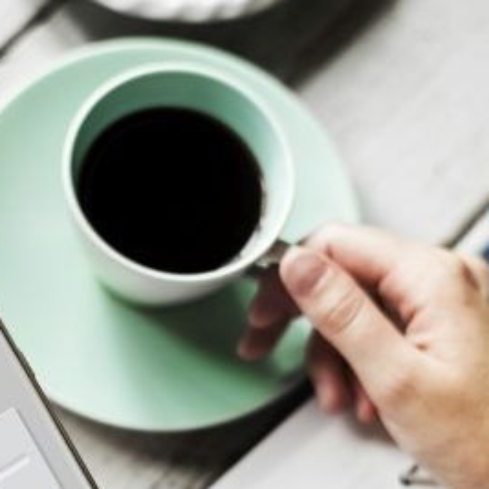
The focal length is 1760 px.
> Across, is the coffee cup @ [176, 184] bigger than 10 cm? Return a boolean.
false
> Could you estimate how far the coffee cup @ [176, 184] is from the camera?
59.0 cm
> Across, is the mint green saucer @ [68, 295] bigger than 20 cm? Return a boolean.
false
